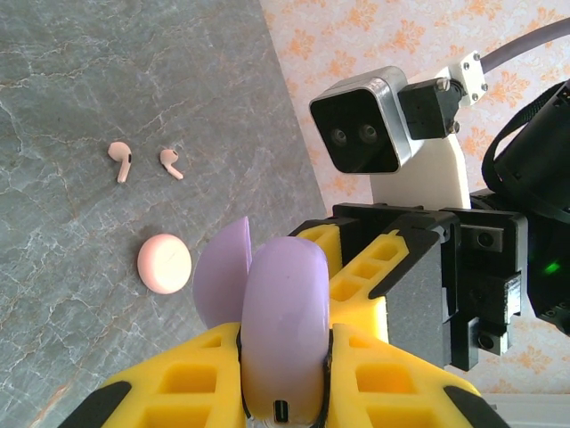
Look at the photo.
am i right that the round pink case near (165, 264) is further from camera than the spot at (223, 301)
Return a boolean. True
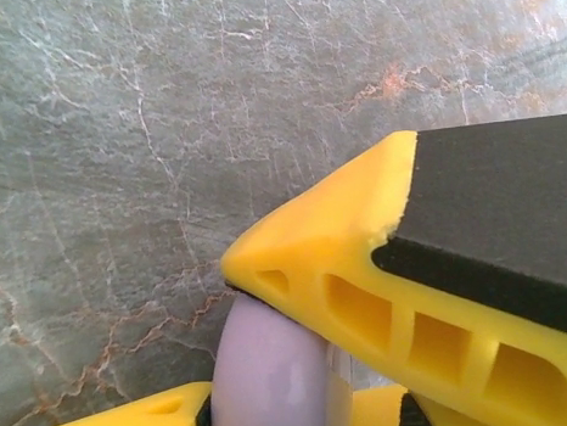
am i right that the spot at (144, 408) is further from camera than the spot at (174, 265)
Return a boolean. False
